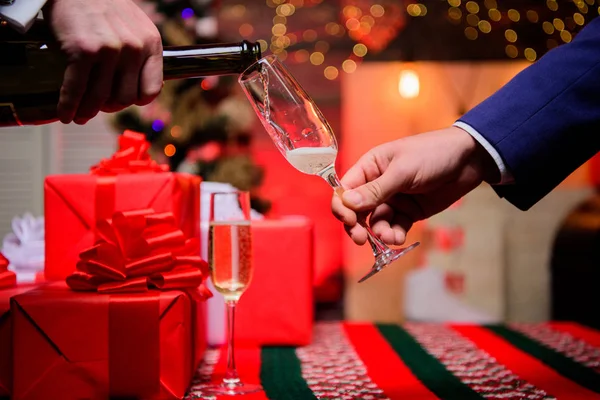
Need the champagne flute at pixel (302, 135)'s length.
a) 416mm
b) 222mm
b
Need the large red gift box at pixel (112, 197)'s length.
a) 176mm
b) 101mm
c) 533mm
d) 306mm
a
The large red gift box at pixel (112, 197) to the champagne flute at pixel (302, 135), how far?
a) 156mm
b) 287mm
b
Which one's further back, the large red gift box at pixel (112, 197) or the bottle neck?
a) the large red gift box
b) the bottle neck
a
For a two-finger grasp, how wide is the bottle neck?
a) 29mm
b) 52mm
a
